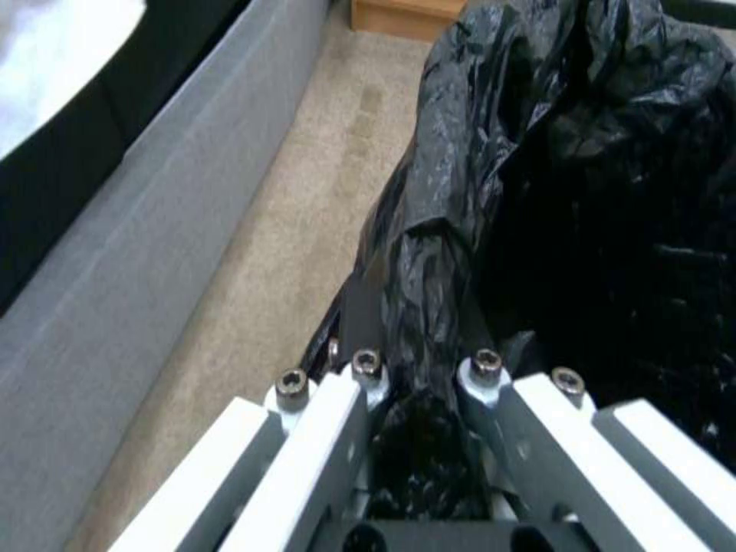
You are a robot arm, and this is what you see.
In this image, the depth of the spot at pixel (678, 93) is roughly 152 mm.
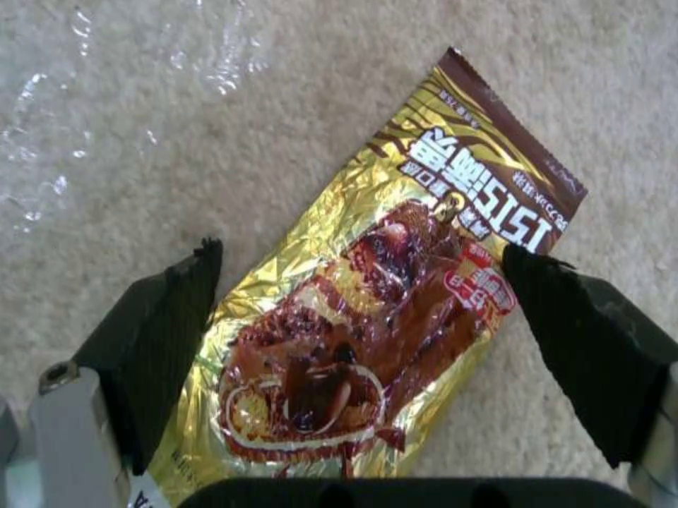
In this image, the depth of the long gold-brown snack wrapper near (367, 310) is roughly 122 mm.
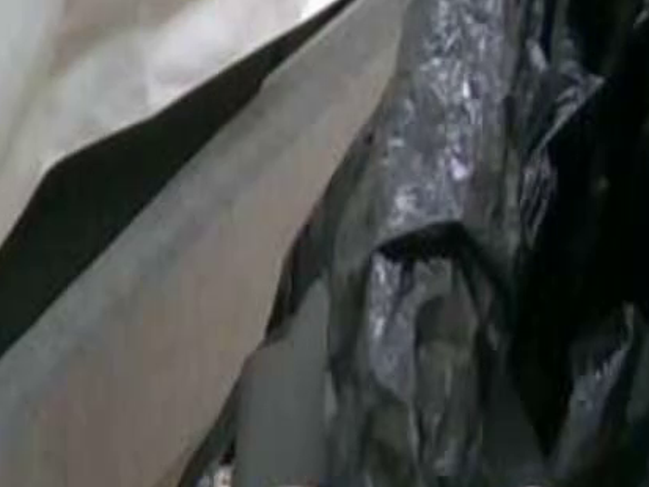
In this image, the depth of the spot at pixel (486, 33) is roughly 134 mm.
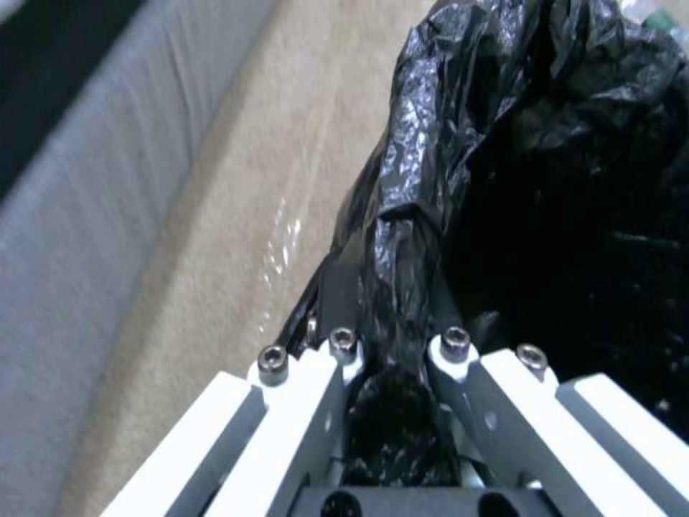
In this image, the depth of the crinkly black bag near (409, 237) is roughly 108 mm.
